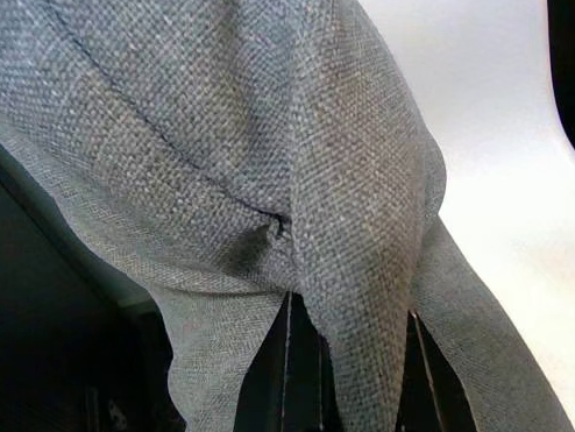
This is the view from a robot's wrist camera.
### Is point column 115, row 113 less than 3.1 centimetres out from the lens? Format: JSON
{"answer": false}

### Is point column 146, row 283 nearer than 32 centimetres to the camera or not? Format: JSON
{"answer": true}

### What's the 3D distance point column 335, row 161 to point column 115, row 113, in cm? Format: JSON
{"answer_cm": 3.1}

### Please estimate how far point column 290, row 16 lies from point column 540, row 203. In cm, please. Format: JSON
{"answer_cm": 48.8}

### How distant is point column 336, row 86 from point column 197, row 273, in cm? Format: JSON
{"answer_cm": 5.1}

